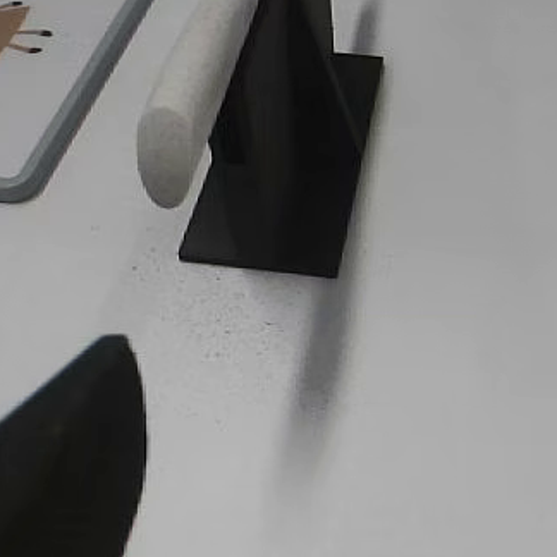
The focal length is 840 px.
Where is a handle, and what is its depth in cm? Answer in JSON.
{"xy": [196, 62], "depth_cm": 27.3}
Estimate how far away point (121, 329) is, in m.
0.384
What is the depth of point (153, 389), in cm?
36.5
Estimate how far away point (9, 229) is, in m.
0.422
